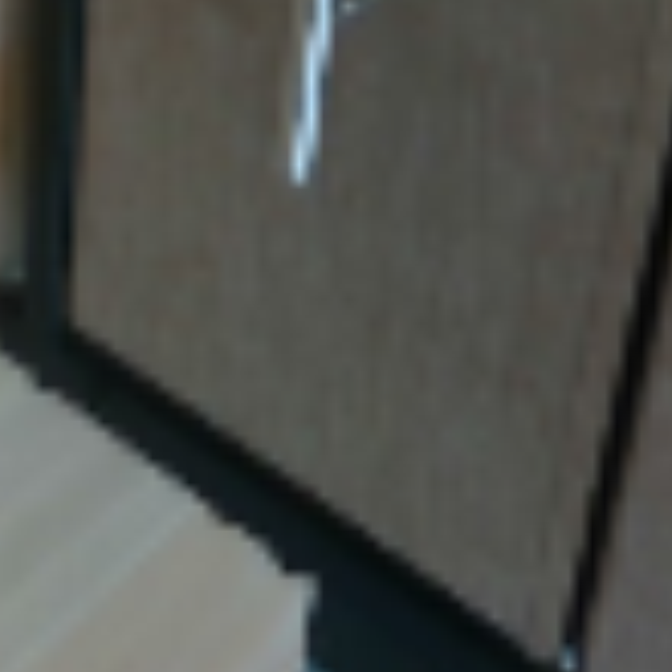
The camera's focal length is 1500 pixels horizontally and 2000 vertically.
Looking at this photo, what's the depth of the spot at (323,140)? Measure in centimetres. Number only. 46.7
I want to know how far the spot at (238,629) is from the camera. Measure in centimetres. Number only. 82.0
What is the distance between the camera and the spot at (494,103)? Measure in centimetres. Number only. 43.7
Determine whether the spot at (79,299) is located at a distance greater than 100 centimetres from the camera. nope
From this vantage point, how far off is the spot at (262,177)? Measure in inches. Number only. 18.9
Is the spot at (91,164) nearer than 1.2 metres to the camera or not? yep
